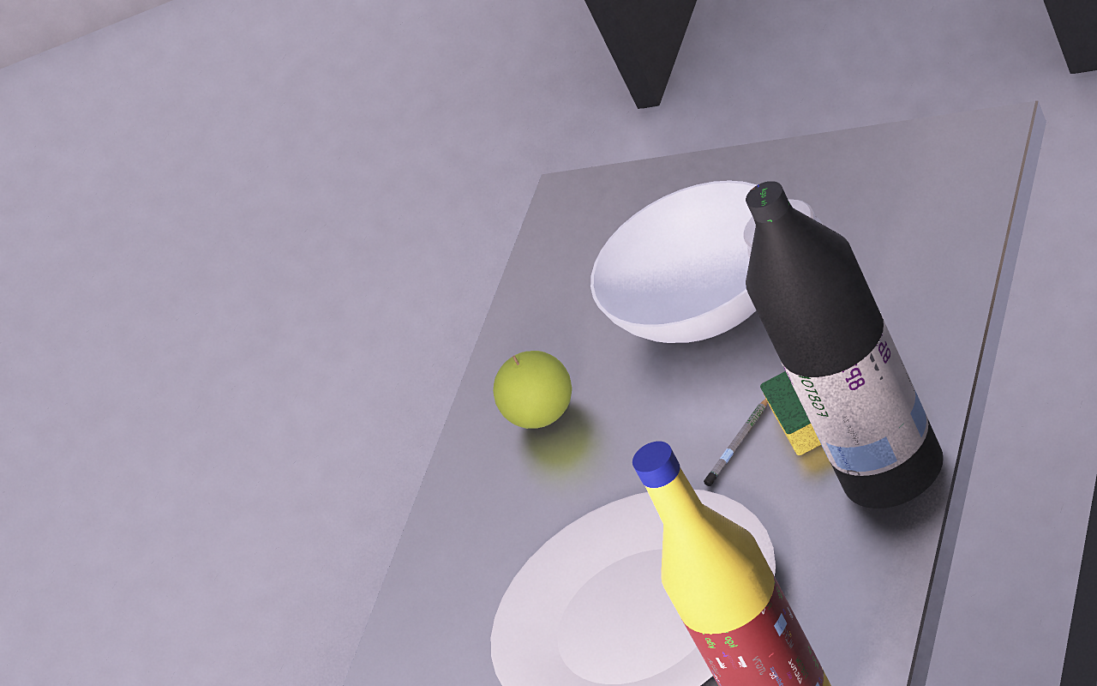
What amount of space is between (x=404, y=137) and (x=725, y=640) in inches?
85.84

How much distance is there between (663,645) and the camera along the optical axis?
2.308 m

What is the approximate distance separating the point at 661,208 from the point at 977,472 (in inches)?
28.12

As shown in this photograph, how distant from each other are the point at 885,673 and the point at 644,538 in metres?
0.291

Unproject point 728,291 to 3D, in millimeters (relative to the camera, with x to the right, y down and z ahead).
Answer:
(166, -48, 2607)

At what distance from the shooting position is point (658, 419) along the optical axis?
2.521 m

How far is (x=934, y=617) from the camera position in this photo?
2.242 meters

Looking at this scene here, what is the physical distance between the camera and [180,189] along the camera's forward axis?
4322 mm

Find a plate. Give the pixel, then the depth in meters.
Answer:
[604, 604], 2.371 meters

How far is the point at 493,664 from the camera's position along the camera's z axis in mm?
2347

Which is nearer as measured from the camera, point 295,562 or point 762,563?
point 762,563

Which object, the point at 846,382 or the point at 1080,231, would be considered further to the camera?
the point at 1080,231

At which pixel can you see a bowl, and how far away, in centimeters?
[679, 266], 265.2 centimeters

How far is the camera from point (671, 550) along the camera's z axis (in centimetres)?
205.7

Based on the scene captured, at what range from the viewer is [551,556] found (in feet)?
7.940

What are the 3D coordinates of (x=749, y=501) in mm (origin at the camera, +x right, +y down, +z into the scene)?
(170, 134, 2397)

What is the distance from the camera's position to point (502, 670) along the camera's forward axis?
2338 mm

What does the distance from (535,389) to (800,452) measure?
10.38 inches

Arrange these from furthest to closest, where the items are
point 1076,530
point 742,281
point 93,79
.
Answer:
point 93,79 > point 1076,530 > point 742,281
